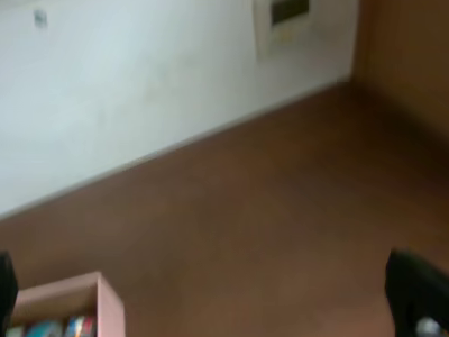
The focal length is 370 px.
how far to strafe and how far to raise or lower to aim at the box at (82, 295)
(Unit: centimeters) 14.4 cm left, 31.8 cm down
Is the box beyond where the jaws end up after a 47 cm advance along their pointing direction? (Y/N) N
